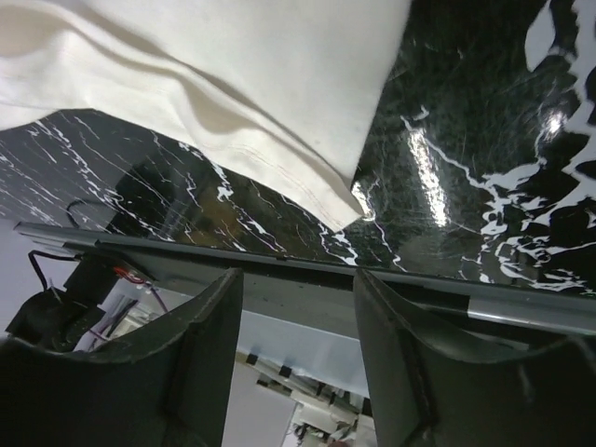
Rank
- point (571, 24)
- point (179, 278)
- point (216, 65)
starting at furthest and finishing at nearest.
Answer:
point (179, 278), point (216, 65), point (571, 24)

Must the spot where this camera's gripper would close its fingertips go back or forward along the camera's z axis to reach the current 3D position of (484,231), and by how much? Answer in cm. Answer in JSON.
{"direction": "forward", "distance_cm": 2.0}

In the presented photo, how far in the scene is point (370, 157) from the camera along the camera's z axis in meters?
0.158

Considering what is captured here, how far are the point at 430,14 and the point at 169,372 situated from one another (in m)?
0.110

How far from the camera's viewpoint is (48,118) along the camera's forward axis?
9.64 inches

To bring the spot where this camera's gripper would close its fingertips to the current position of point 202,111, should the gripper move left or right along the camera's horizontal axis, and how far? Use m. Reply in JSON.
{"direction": "left", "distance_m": 0.040}

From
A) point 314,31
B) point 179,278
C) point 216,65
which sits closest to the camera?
point 314,31

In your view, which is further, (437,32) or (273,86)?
(273,86)

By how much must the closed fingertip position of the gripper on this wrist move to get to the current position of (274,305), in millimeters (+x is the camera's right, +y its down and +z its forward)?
(-30, 71, 270)

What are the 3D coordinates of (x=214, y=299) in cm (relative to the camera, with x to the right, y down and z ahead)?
(-2.5, 2.1, 10.6)

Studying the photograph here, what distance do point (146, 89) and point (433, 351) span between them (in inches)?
5.89

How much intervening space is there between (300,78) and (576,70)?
8.2 cm

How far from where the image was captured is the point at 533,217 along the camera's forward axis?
149 mm

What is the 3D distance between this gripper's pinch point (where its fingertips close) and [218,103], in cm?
8.0

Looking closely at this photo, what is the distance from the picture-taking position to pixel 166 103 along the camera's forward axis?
0.538ft

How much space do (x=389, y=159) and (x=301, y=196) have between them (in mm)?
51

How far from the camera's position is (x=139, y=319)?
2.977 feet

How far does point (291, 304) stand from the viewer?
1.272 ft

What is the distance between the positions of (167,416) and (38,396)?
3.2cm

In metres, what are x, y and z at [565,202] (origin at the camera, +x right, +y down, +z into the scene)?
(0.100, -0.009, 0.136)

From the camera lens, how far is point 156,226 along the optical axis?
1.163ft

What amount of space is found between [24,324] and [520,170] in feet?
1.967

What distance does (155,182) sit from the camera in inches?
10.50

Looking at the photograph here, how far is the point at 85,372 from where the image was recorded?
4.4 centimetres

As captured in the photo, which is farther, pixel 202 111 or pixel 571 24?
pixel 202 111

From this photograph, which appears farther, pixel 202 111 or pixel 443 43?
pixel 202 111

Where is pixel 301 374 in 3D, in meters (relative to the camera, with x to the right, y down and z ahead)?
(-0.001, 0.361, 0.892)
